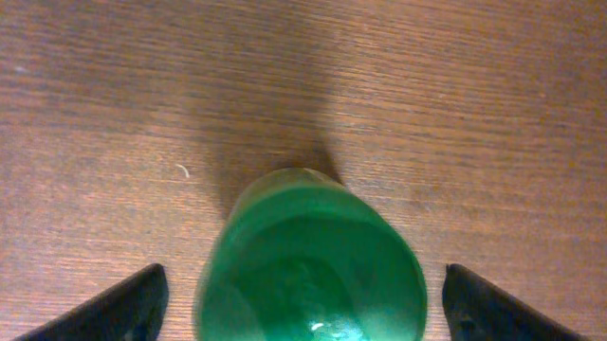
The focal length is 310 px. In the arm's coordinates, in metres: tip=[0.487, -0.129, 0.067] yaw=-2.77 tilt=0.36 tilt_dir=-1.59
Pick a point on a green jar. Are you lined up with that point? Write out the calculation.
Green jar: pixel (313, 278)
Where the gripper would land: (300, 282)
Gap right in the image ≈ 0.002 m
Gap up in the image ≈ 0.008 m
Image right, in the arm's axes = (cos(yaw), sin(yaw)) = (cos(-2.77), sin(-2.77)) = (-0.932, -0.363)
Image up, in the arm's axes = (-sin(yaw), cos(yaw)) = (0.363, -0.932)
Move = gap right × image right + gap up × image up = 0.002 × (-0.932, -0.363) + 0.008 × (0.363, -0.932) = (0.001, -0.008) m
Target = tip + move = (0.487, -0.129) + (0.001, -0.008) = (0.488, -0.137) m
Distance to move = √(0.001² + (-0.008)²) = 0.008 m
Lined up (within 0.02 m)? 0.008 < 0.02, so yes
